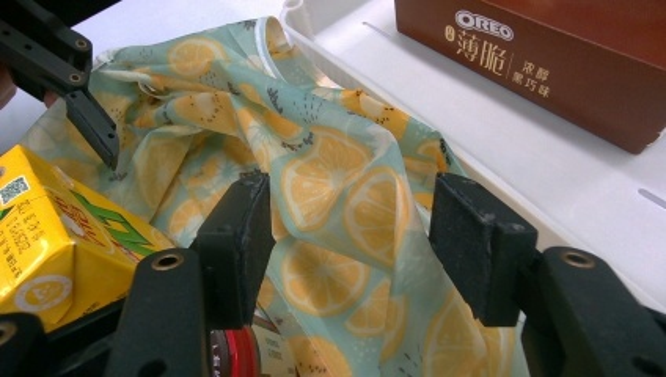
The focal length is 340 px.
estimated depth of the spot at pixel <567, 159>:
19.5 cm
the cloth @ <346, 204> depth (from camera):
12.9 cm
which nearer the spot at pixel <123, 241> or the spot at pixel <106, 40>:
The spot at pixel <123, 241>
